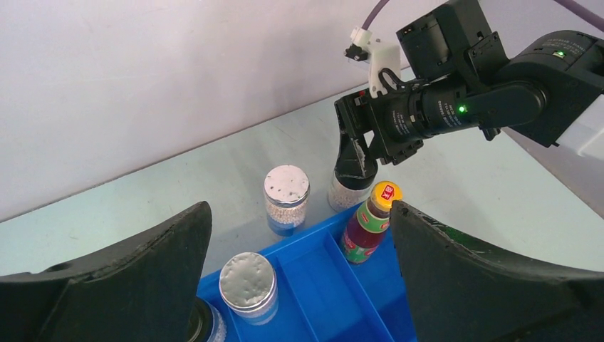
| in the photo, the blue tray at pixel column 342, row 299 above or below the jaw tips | below |
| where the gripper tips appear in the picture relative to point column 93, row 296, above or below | above |
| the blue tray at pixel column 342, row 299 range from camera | 448 mm |
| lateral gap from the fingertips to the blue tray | right by 59 mm |
